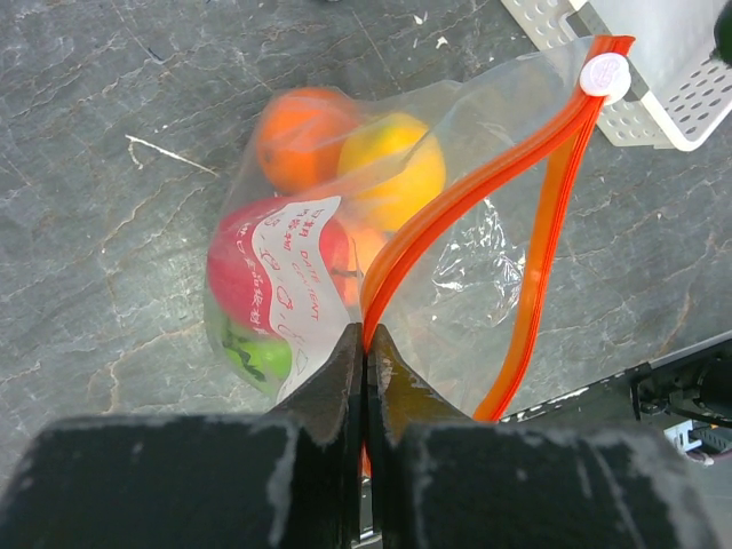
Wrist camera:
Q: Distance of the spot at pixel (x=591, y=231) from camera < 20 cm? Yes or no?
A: no
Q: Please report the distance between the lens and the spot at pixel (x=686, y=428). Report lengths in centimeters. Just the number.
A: 50.2
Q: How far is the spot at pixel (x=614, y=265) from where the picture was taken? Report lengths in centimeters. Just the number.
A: 43.9
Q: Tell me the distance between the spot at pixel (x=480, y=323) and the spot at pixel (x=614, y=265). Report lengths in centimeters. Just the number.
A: 15.5
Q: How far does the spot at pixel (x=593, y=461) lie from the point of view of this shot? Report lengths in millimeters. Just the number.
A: 32
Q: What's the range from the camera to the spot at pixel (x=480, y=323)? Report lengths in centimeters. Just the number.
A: 40.6
